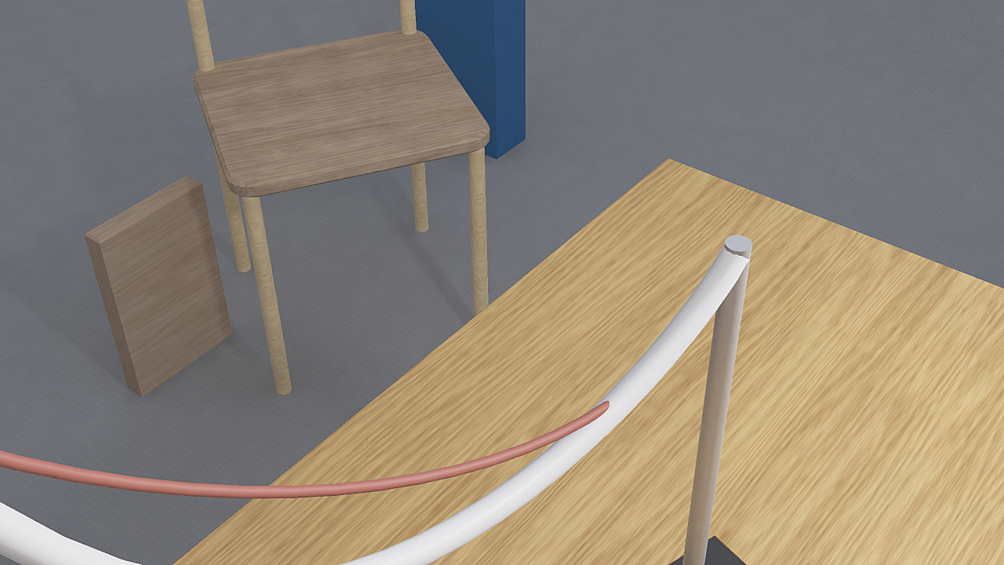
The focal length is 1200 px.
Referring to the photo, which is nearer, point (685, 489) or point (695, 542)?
point (695, 542)

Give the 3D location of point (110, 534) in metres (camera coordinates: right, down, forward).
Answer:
(-0.626, 0.402, 1.923)

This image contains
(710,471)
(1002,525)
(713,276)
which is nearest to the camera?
(713,276)

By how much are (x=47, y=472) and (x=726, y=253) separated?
31.3 centimetres

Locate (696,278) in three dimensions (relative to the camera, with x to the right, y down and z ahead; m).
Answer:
(0.164, -0.003, 1.014)

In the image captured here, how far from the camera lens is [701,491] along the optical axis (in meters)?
0.659

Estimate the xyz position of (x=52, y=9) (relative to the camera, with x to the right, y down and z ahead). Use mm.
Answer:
(-1262, -766, 3378)

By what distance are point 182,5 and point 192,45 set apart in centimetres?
24.6

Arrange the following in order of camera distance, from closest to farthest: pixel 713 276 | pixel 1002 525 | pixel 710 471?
pixel 713 276 < pixel 710 471 < pixel 1002 525

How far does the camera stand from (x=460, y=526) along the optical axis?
539 mm

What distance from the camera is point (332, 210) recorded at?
102.68 inches

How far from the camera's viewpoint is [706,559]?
76.8cm

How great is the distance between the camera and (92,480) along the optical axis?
398mm

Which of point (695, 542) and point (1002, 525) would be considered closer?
point (695, 542)

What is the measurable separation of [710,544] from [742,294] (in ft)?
0.864

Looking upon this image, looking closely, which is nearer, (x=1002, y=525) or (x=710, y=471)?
(x=710, y=471)

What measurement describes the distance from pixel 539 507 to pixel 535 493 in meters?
0.275

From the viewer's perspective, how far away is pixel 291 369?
2.218 metres

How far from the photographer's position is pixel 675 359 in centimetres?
56.6

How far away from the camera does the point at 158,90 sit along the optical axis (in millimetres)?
3020

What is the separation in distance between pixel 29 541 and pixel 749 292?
0.711 meters

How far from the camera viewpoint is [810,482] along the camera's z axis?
2.746ft

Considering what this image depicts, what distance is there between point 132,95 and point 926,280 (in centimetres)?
241.4
